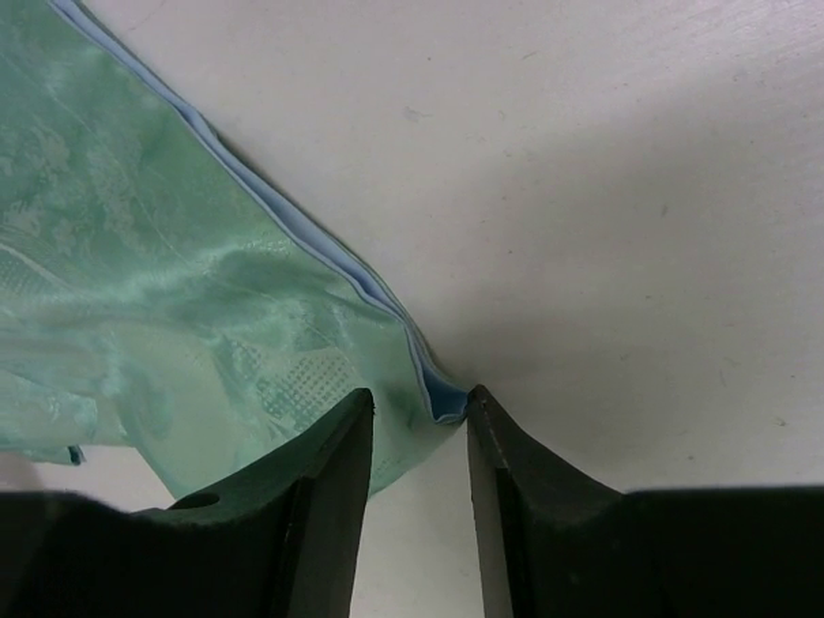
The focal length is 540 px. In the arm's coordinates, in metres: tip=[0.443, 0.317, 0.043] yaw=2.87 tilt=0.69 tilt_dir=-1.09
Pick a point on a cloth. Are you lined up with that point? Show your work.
Cloth: pixel (185, 320)
Where the gripper would land if lowered vertically: (419, 400)
Offset right in the picture ≈ -0.077 m
Offset up in the picture ≈ 0.015 m
Picture right, in the arm's axes = (cos(yaw), sin(yaw)) = (cos(2.87), sin(2.87)) = (-0.963, 0.268)
Picture up, in the arm's axes = (-sin(yaw), cos(yaw)) = (-0.268, -0.963)
Move = offset right × picture right + offset up × picture up = -0.077 × (-0.963, 0.268) + 0.015 × (-0.268, -0.963) = (0.070, -0.035) m
Goal = tip + move = (0.443, 0.317) + (0.070, -0.035) = (0.513, 0.282) m
Length of the move = √(0.070² + (-0.035)²) = 0.078 m
Lined up (within 0.02 m)? 0.078 ≥ 0.02, so no
